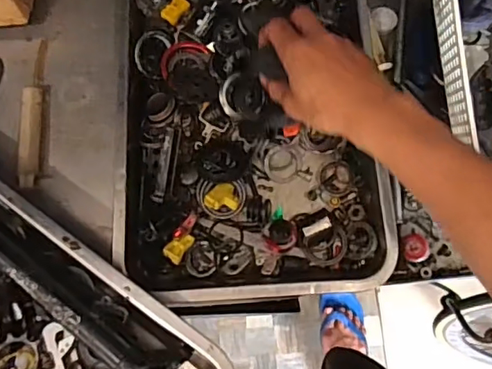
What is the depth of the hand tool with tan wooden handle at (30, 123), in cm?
55.2
